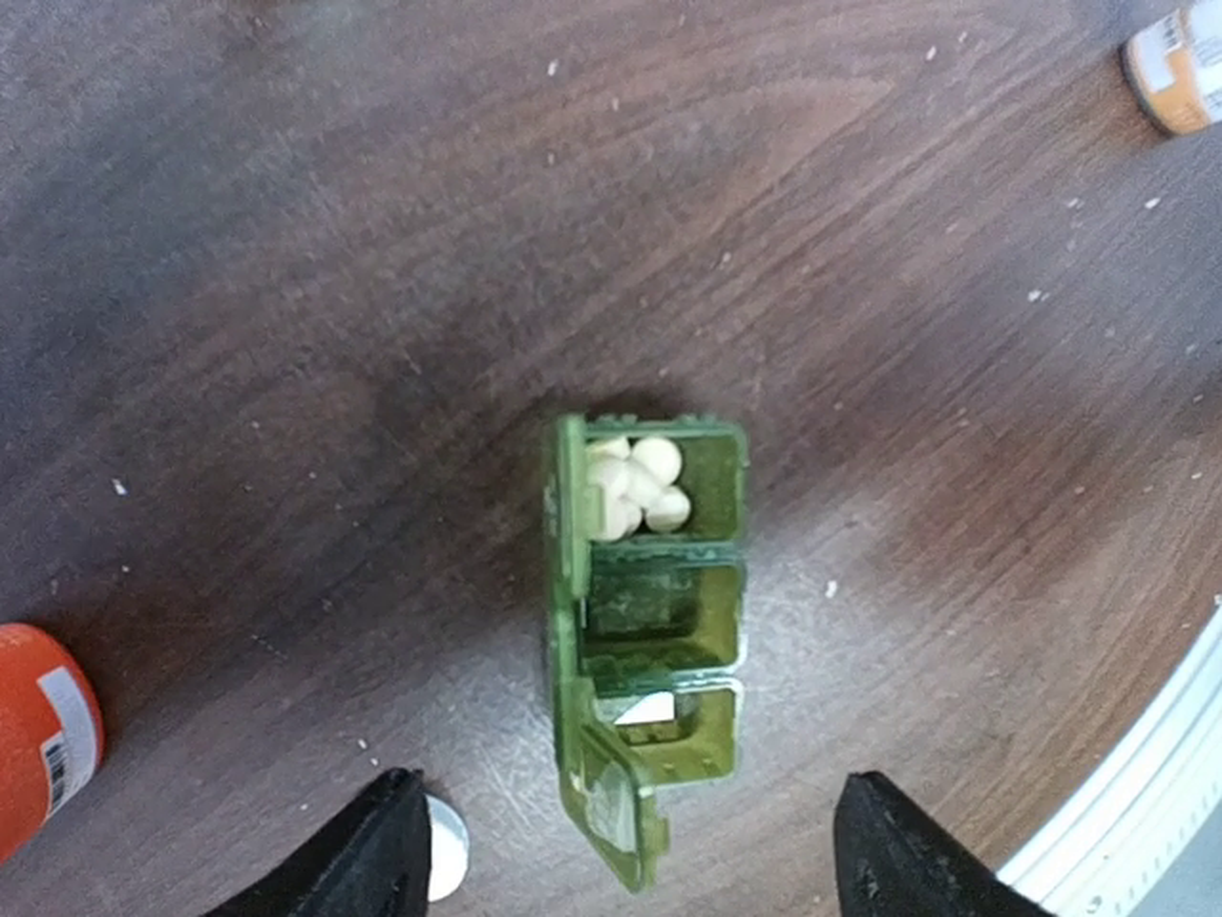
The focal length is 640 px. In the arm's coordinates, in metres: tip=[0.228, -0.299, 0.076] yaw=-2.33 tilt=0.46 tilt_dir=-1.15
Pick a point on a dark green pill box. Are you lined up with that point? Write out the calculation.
Dark green pill box: pixel (648, 640)
Going straight down, the gripper lands at: (626, 787)
Gap right in the image ≈ 0.016 m
Gap up in the image ≈ 0.012 m
Image right, in the arm's axes = (cos(yaw), sin(yaw)) = (cos(-2.33), sin(-2.33)) = (-0.688, -0.725)
Image up, in the arm's axes = (-sin(yaw), cos(yaw)) = (0.725, -0.688)
Move = gap right × image right + gap up × image up = 0.016 × (-0.688, -0.725) + 0.012 × (0.725, -0.688) = (-0.002, -0.020) m
New position = tip + move = (0.228, -0.299) + (-0.002, -0.020) = (0.226, -0.319) m
Length of the move = √((-0.002)² + (-0.020)²) = 0.02010 m
Lined up (within 0.02 m)? 0.02010 ≥ 0.02, so no
